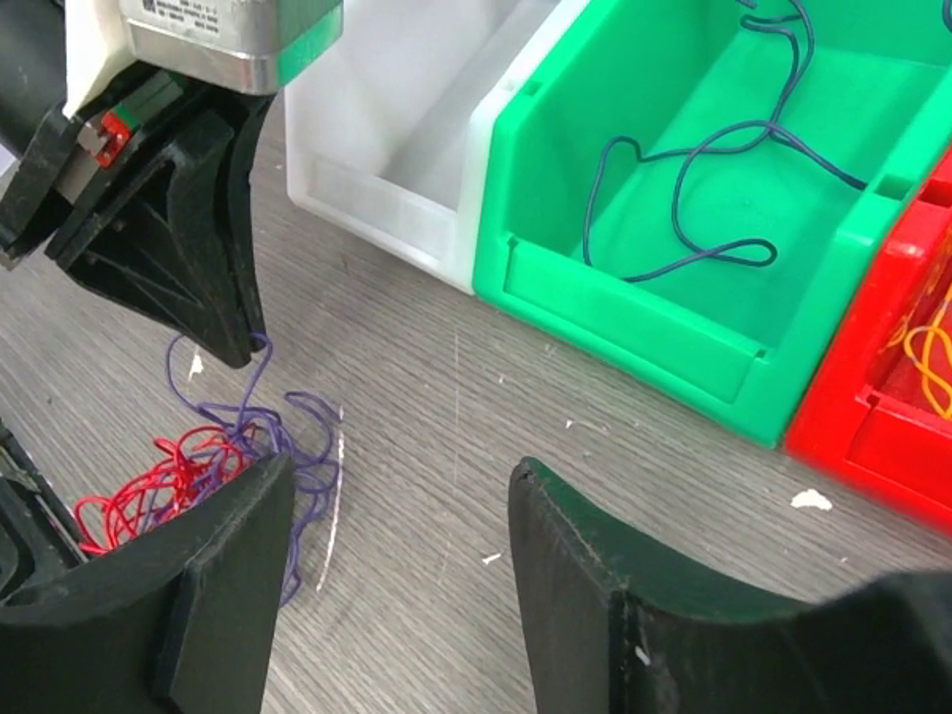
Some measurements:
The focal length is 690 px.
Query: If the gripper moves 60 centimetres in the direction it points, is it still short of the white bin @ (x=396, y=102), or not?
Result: no
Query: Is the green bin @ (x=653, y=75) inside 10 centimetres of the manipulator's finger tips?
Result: no
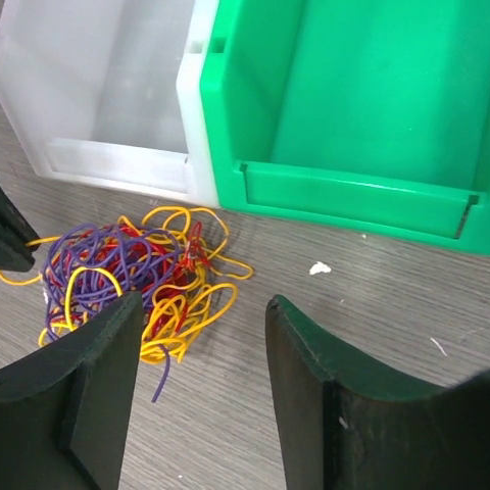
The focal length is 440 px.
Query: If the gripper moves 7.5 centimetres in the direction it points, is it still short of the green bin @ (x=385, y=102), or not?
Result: yes
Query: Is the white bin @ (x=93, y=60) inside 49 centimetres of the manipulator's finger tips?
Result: yes
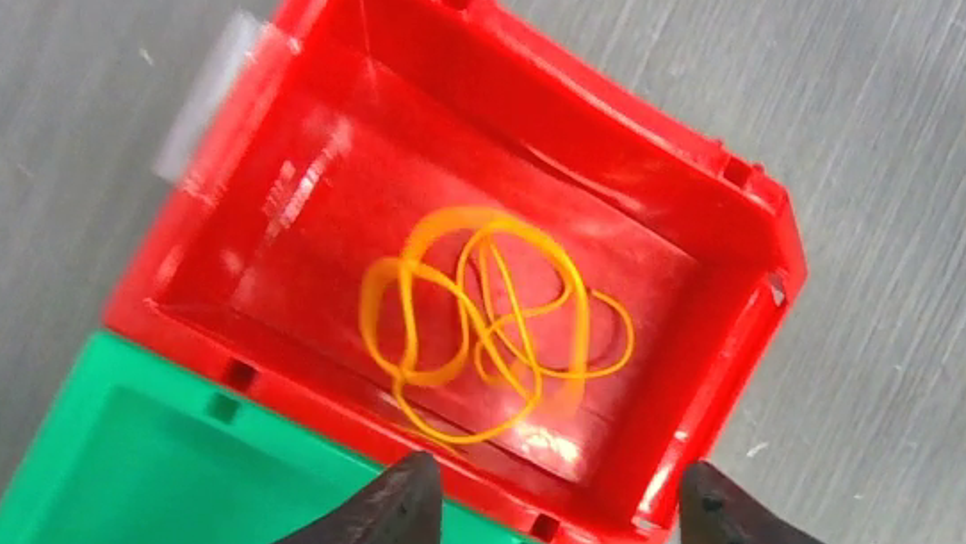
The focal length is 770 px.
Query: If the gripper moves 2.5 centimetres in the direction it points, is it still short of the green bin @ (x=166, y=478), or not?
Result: yes
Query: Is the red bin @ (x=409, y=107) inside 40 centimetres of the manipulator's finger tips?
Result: yes
